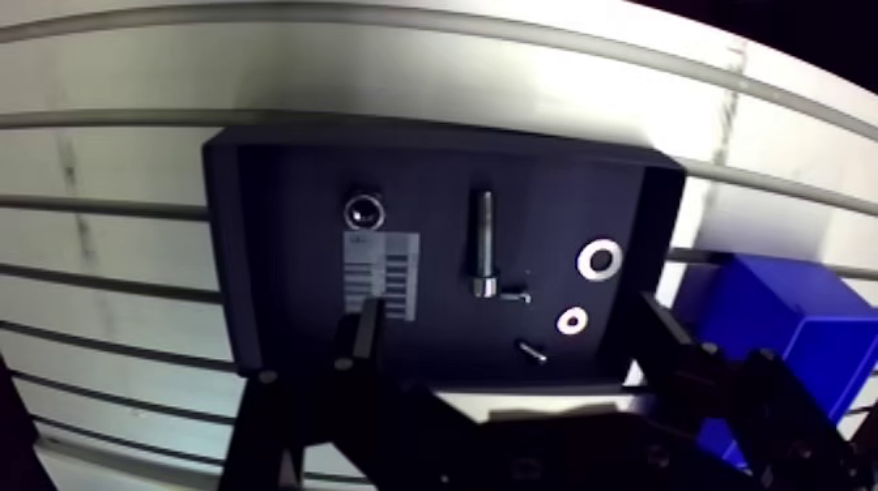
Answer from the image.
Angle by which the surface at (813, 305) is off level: 85 deg
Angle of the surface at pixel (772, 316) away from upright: 4 deg
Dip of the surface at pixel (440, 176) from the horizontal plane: 2 deg
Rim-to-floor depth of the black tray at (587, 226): 2.4 cm
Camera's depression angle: 63 deg
